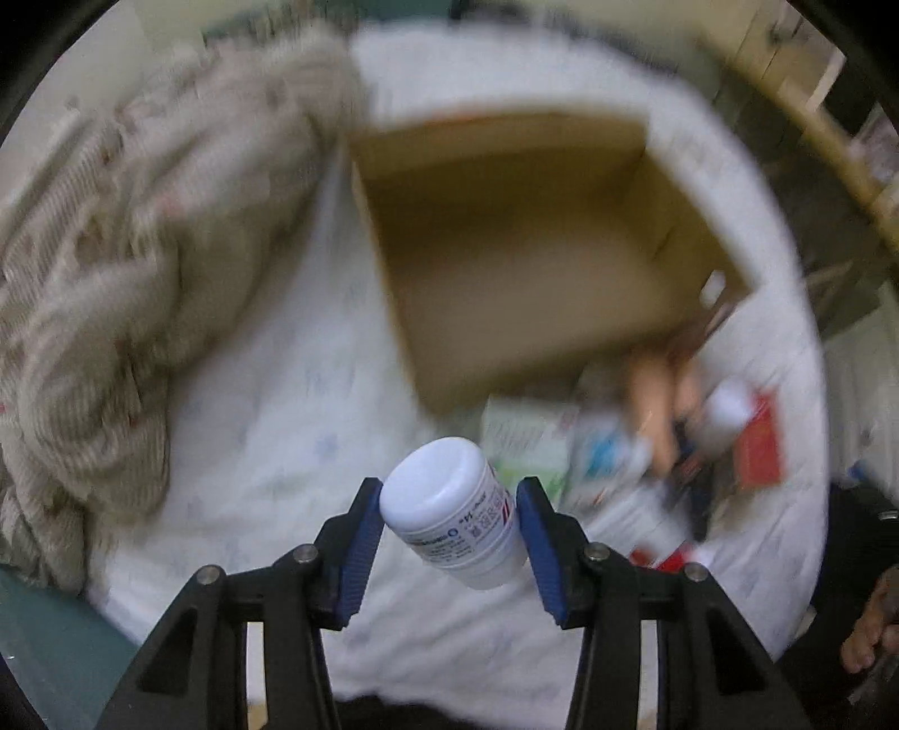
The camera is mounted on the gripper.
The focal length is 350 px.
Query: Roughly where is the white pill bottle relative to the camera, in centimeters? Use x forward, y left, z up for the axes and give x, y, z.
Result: (9.8, 0.0, -3.2)
